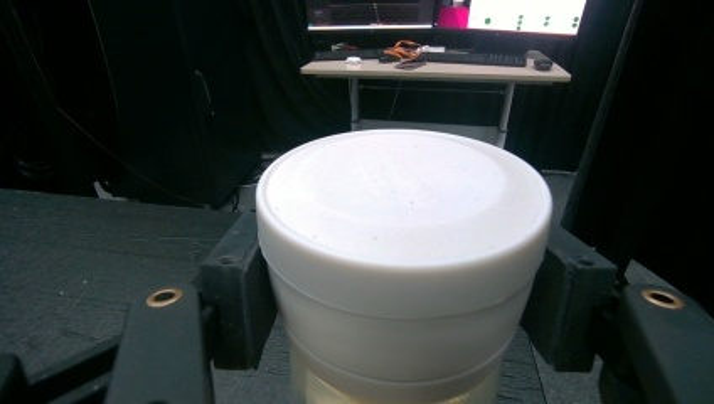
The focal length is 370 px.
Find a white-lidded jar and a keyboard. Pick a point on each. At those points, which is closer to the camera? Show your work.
White-lidded jar: pixel (404, 219), depth ~ 6.6 cm
Keyboard: pixel (438, 58), depth ~ 143.8 cm
Comparison: 6.6 < 143.8
Closer to the camera: white-lidded jar
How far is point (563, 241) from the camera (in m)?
0.078
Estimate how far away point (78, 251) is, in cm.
26.0
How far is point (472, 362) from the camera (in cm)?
6.9
